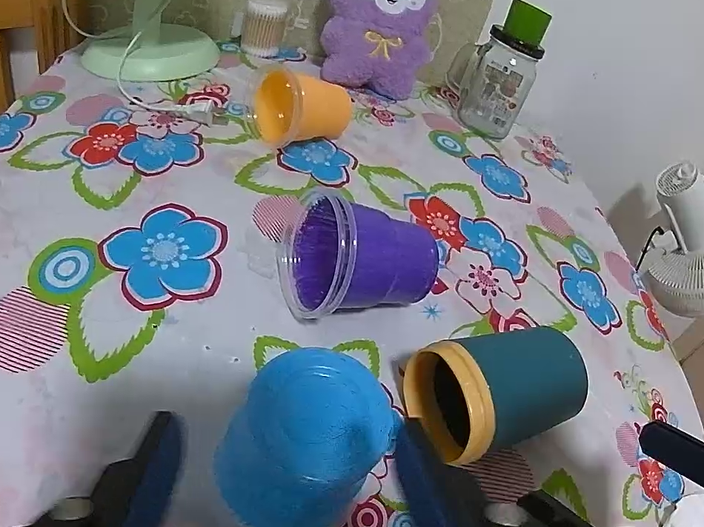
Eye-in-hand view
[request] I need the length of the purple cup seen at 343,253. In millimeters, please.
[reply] 104 mm
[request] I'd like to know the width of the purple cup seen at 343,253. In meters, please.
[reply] 0.063 m
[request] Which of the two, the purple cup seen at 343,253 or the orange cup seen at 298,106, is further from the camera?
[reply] the orange cup
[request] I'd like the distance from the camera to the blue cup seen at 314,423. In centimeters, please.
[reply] 15.1 cm
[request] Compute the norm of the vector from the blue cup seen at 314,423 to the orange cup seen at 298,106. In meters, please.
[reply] 0.282 m
